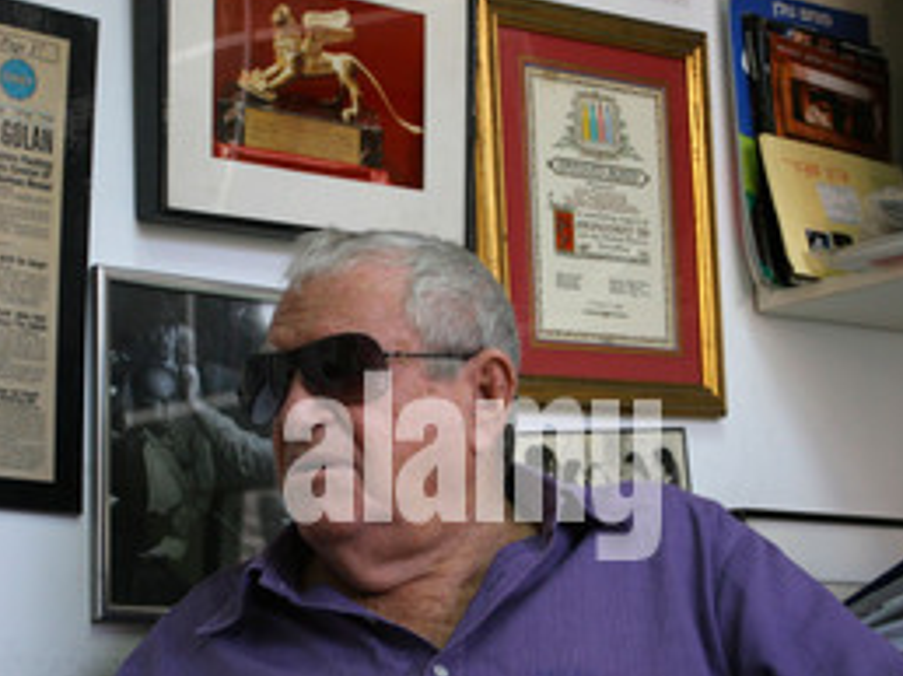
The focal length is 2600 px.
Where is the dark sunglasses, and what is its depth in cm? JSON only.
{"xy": [320, 373], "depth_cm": 199.7}
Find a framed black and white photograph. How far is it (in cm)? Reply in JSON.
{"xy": [176, 439], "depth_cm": 213.7}
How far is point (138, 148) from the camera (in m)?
2.146
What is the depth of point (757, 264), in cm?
249.3
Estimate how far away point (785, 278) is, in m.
2.489
